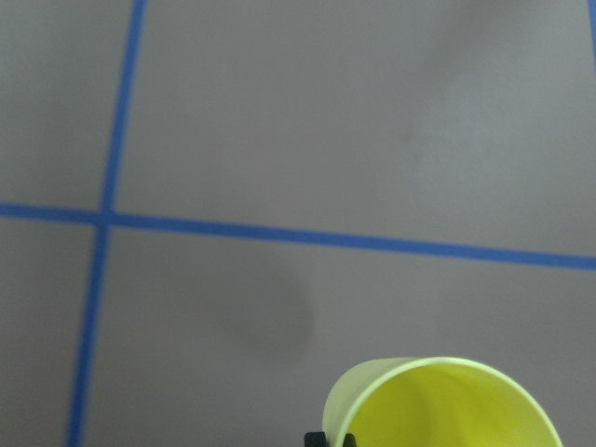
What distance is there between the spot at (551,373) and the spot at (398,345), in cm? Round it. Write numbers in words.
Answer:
Twelve centimetres
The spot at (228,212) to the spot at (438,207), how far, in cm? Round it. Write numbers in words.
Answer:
Seventeen centimetres
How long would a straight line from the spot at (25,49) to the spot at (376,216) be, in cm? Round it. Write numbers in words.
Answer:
Thirty-two centimetres
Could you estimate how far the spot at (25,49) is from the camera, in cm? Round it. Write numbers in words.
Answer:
Thirty-five centimetres
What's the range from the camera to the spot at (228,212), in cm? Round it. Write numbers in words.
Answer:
Thirty-three centimetres
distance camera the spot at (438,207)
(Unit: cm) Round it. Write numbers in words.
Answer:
Thirty-five centimetres
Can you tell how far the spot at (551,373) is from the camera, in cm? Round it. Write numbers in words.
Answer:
Thirty-two centimetres
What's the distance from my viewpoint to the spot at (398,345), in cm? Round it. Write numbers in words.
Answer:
Thirty-two centimetres
